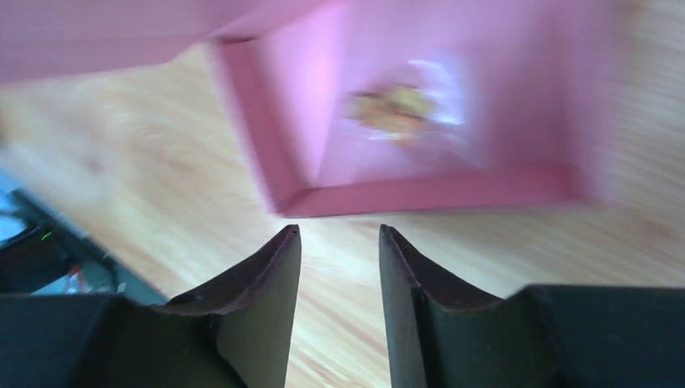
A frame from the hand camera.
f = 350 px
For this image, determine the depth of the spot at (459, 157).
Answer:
13.3 centimeters.
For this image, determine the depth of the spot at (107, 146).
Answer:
27.6 centimeters.
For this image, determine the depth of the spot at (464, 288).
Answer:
7.9 centimeters.
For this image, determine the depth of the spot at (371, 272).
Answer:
18.4 centimeters.
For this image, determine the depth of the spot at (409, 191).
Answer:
14.7 centimeters.
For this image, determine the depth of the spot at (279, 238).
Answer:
12.5 centimeters.
